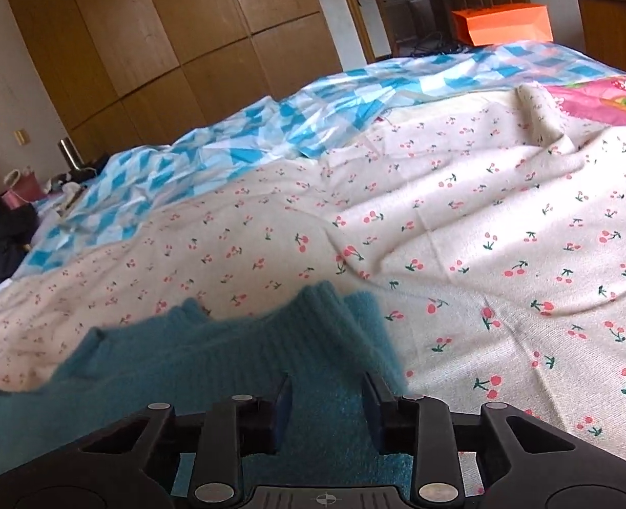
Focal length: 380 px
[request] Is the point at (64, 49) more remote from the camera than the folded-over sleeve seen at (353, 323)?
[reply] yes
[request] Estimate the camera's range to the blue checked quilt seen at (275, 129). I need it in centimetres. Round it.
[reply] 73 centimetres, roughly.
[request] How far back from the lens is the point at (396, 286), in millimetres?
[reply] It's 243 millimetres away.
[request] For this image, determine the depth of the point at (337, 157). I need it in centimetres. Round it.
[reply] That's 49 centimetres.
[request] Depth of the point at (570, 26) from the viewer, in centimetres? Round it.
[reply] Close to 141 centimetres.
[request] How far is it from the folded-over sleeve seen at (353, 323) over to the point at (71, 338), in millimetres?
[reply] It comes to 354 millimetres.
